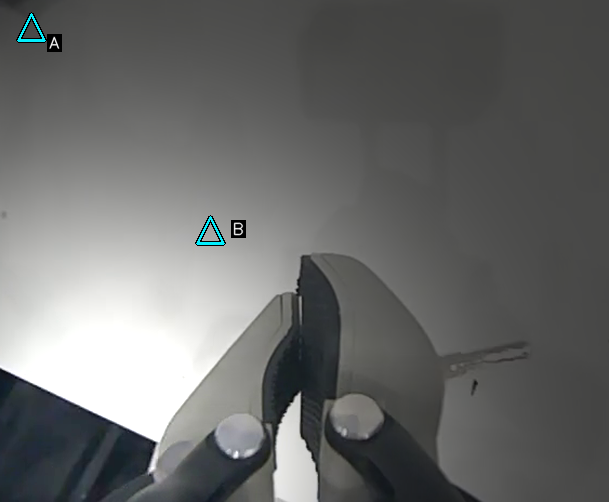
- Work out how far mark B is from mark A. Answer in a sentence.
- The segment joining mark B and mark A has a length of 10.9 centimetres.
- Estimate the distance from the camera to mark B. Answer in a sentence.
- The estimated depth of mark B from the camera is 22.4 centimetres.
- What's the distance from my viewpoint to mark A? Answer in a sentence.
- The distance from the camera to mark A comes out to 21.5 centimetres.
